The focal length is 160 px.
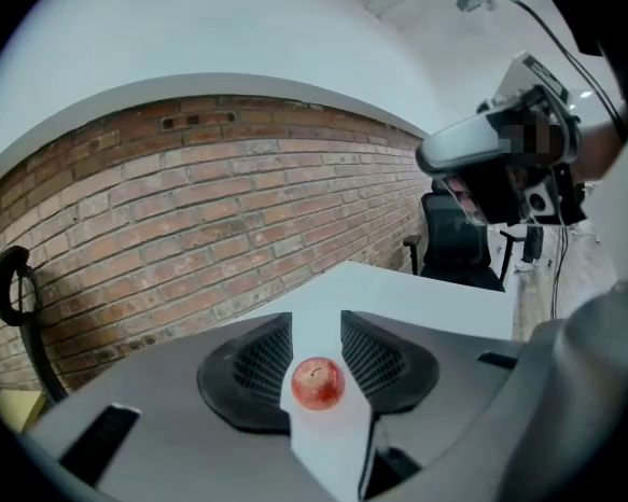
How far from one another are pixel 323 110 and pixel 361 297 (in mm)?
765

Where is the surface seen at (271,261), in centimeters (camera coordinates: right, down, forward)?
(-14.0, 3.5, 53.3)

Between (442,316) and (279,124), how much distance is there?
0.748m

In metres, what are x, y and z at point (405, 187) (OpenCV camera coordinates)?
(0.659, -0.447, 1.019)

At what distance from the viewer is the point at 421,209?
4.015 feet

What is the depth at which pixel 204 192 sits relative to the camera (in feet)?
1.279

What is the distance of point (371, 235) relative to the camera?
817mm

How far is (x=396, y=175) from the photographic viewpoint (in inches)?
36.88

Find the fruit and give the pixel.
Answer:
[319, 381]

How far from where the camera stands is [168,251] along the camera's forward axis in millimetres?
356

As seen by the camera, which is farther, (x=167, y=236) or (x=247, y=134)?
(x=247, y=134)

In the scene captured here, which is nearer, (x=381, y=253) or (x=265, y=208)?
(x=265, y=208)

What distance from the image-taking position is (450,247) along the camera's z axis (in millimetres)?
967

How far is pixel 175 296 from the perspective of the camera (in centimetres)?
37.4

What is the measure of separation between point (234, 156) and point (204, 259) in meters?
0.316

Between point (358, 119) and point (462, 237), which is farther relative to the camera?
point (462, 237)

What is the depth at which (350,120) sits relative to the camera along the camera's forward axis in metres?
0.658

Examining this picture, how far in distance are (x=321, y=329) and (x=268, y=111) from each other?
70.6 centimetres
